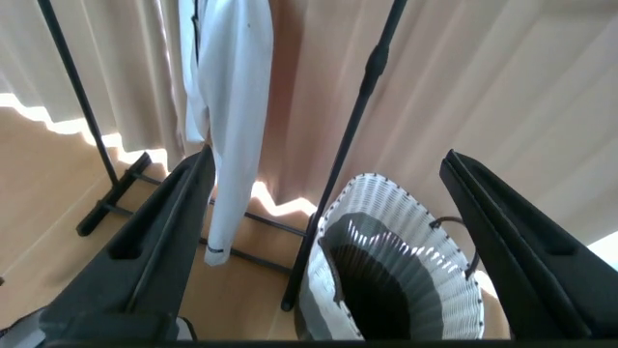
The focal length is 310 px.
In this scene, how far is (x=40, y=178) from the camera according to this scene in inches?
43.89

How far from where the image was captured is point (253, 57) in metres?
0.498

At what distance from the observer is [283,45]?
0.750 m

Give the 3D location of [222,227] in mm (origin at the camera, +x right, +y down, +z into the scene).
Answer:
(-209, 131, 773)

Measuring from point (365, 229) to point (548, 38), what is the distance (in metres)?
0.643

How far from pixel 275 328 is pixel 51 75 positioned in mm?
1080

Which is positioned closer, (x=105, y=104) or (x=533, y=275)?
(x=533, y=275)

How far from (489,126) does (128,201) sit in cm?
118.7

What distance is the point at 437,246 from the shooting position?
0.770 m

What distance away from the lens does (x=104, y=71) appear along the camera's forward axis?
893 mm

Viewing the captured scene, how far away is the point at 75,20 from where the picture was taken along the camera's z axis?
835 millimetres

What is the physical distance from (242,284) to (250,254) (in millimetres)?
103

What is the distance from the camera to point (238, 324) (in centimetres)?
95.1

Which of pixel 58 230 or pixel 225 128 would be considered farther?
pixel 58 230

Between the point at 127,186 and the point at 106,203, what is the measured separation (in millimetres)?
98

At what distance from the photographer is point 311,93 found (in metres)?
0.831

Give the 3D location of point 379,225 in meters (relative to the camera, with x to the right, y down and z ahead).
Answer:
(0.218, 0.152, 0.931)

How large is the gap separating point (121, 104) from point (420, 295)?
3.499 feet

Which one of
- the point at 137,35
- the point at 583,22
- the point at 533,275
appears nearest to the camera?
the point at 533,275

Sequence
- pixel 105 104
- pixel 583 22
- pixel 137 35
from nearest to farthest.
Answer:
pixel 583 22
pixel 137 35
pixel 105 104

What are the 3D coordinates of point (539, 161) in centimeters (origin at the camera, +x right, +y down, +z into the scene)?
(65.7, -3.6, 87.1)

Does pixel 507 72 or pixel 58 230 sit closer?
pixel 507 72

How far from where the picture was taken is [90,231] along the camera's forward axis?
3.404ft
